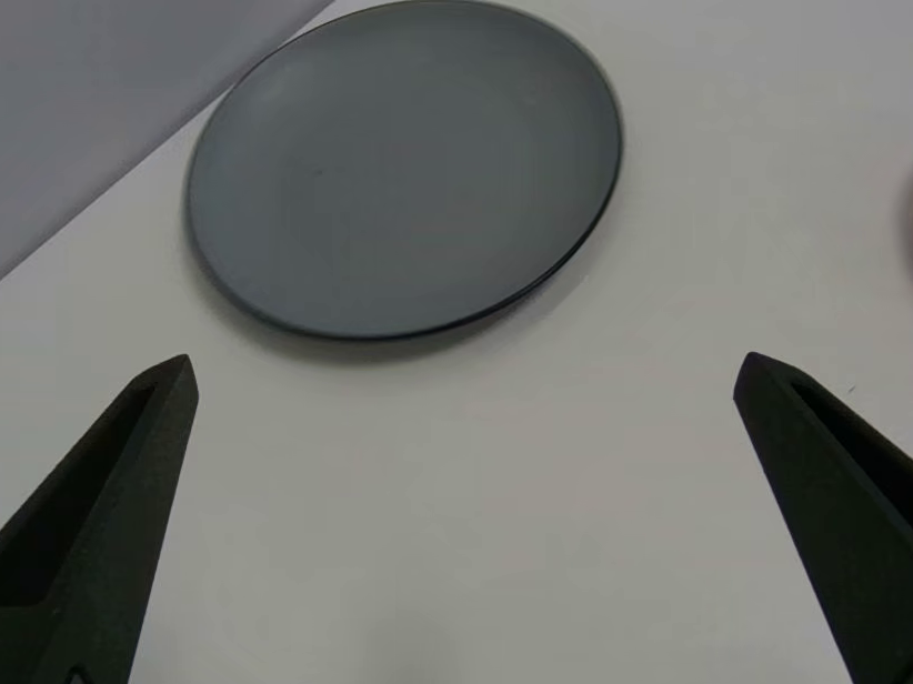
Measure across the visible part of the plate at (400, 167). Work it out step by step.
Real size ≈ 23.1 cm
Edges: (184, 210), (623, 133)
Apparent size = sqrt((623 - 184)^2 + (210 - 133)^2) = 446 px
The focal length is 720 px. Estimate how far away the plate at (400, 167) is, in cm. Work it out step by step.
Depth = focal length * real size / apparent size = 720 * 23.1 / 446 = 37.3 cm
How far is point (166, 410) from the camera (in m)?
0.106
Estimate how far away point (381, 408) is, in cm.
33.1
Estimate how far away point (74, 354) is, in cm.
38.1
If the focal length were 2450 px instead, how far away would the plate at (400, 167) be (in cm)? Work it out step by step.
Depth = focal length * real size / apparent size = 2450 * 23.1 / 446 = 126.9 cm
